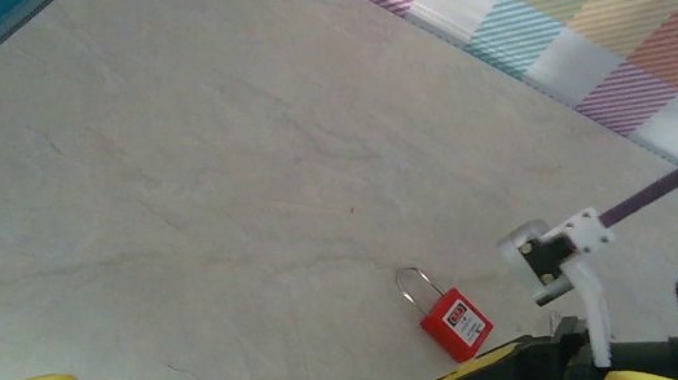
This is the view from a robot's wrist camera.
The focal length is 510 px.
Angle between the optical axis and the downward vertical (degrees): 40°
